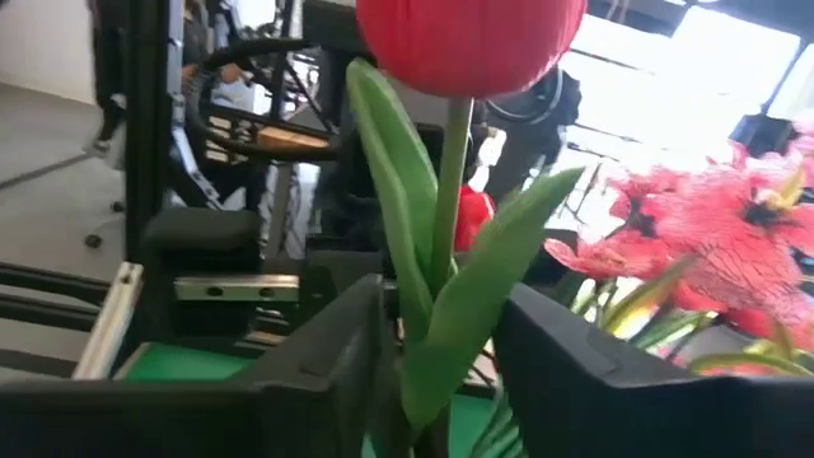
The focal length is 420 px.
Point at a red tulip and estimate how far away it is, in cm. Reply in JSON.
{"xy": [473, 48], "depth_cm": 6.9}
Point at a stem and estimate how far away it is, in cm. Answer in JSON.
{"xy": [459, 116], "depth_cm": 8.6}
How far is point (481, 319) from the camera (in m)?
0.10
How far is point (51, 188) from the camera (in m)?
2.34
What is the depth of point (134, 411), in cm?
3.4
